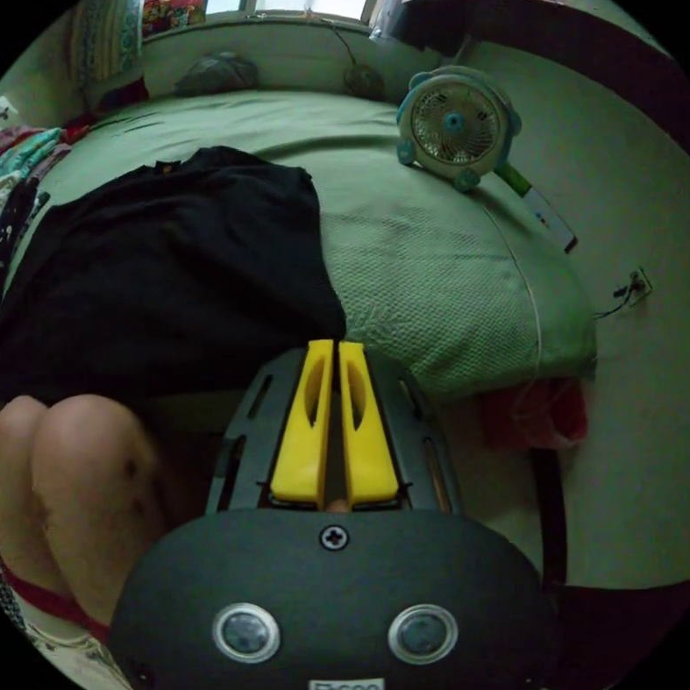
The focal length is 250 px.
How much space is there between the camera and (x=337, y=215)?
0.41 meters

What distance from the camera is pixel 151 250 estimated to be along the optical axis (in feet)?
0.99

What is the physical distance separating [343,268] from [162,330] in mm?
259

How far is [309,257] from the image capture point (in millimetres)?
338

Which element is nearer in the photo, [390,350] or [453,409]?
[390,350]

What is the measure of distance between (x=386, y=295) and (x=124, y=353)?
14.33 inches

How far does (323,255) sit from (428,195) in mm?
371

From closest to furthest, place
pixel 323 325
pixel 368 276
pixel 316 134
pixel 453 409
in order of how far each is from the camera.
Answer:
pixel 323 325
pixel 368 276
pixel 316 134
pixel 453 409

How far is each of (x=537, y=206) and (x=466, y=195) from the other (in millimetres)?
581

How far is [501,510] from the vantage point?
78.8 cm

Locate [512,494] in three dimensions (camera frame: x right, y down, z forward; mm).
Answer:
(757, 663, 829)

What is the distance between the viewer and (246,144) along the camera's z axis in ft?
1.60

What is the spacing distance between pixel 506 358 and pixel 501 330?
0.172ft

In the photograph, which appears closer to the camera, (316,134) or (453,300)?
(453,300)

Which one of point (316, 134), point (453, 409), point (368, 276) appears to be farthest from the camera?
point (453, 409)

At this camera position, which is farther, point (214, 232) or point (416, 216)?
point (416, 216)

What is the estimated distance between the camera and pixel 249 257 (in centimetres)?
31.4

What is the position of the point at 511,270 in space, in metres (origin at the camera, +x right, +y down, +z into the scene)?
(0.372, -0.170, 0.465)

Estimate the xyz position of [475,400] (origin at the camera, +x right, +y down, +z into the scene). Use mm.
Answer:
(572, 237, 972)

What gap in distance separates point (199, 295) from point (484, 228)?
0.62 meters

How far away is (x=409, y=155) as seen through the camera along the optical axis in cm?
58.6

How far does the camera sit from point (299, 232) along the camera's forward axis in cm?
35.6

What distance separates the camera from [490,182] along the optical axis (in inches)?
27.43
